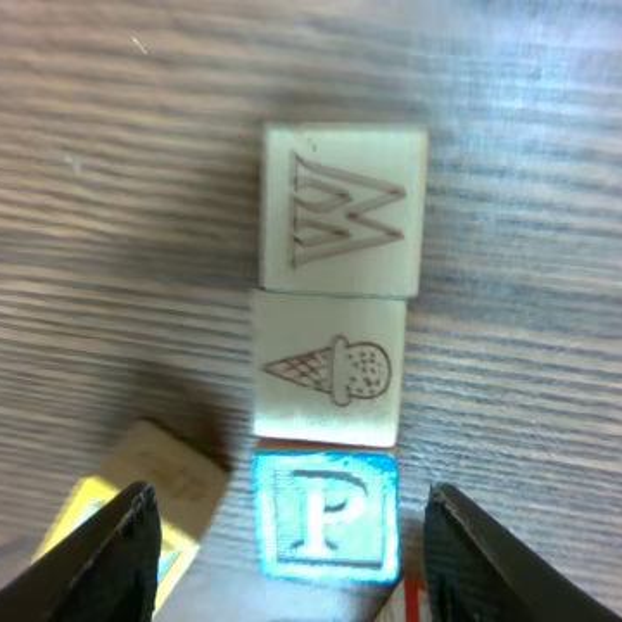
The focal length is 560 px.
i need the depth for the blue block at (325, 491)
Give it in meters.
0.114 m
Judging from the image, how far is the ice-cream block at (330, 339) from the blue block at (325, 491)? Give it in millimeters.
32 mm
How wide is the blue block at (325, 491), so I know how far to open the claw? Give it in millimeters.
29 mm
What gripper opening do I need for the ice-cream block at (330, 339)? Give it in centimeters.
2.8 cm
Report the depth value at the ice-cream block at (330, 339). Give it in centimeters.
10.8 cm
